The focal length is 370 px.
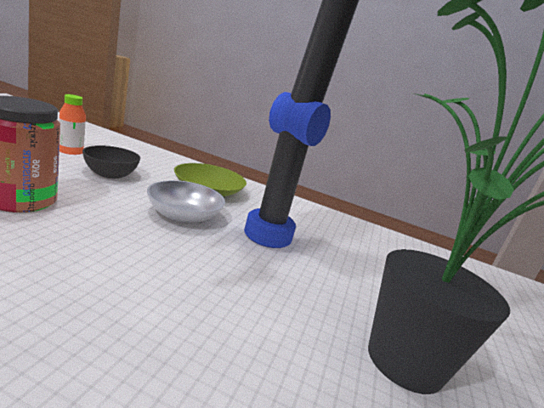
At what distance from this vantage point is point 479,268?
706mm

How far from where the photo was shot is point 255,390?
0.320 meters

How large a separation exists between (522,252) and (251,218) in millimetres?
1739

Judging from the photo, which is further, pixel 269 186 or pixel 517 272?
pixel 517 272

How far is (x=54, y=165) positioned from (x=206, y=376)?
14.13 inches

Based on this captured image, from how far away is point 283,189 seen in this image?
54.9 centimetres

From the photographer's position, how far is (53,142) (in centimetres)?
48.2

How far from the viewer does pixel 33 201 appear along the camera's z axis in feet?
1.592

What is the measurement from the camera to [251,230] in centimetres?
56.9

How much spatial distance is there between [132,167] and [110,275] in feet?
0.962

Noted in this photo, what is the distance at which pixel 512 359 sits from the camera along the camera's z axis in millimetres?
457

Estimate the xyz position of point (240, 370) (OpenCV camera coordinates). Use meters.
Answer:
(-0.028, 0.152, 0.336)

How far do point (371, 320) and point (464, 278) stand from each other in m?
0.128

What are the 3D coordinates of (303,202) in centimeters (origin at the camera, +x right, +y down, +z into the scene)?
(7.0, -0.3, 80.2)

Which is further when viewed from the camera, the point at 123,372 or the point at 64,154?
the point at 64,154

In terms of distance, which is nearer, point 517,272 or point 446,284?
point 446,284

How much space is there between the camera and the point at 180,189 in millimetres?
637
